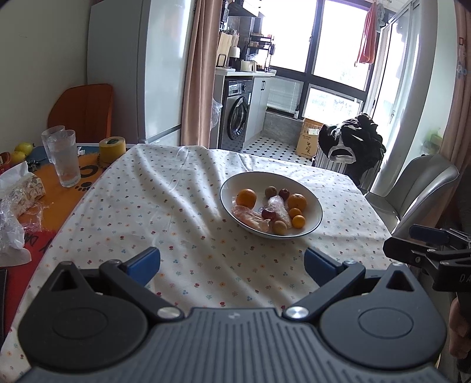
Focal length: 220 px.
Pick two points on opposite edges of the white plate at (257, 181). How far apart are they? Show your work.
Real size ≈ 20.5 cm
Opposite edges: (220, 195), (322, 216)
Apparent size = √((322 - 220)² + (216 - 195)²) = 104 px
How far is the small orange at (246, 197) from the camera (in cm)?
40.7
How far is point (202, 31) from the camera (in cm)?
102.8
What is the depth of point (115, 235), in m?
0.335
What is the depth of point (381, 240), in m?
0.412
